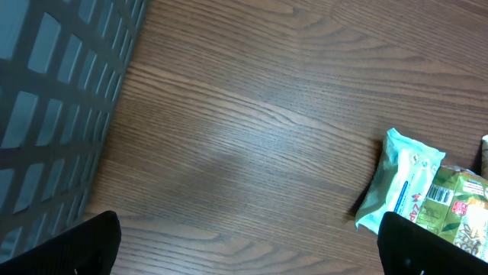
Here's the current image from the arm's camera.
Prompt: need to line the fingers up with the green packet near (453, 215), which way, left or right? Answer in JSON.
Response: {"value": "right"}

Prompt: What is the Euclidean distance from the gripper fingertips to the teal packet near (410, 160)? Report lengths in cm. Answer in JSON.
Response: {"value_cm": 26.6}

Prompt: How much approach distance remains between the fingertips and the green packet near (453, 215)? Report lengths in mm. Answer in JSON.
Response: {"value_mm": 152}

